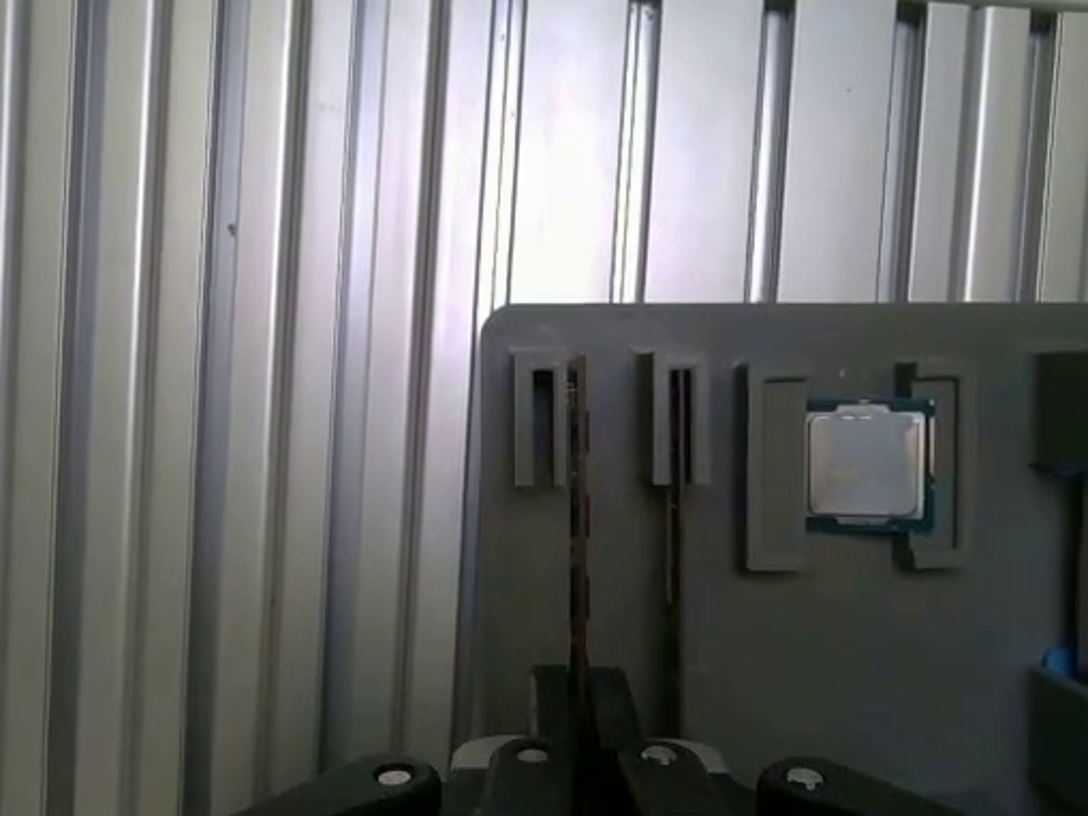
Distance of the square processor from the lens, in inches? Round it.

~9 inches

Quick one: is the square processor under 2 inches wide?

Yes

